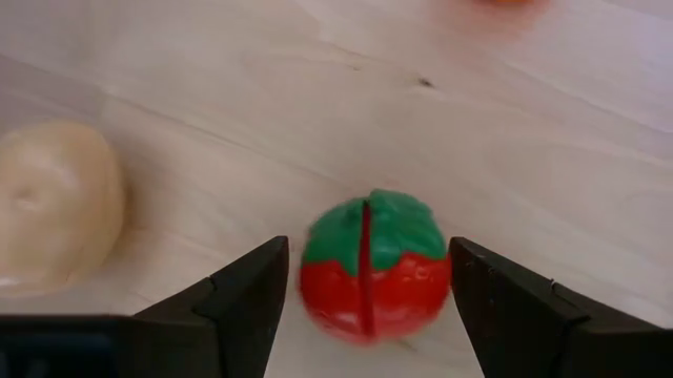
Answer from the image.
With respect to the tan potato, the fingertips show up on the right side of the frame.
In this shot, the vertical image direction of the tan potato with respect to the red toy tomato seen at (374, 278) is up.
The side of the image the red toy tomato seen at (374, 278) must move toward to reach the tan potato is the left.
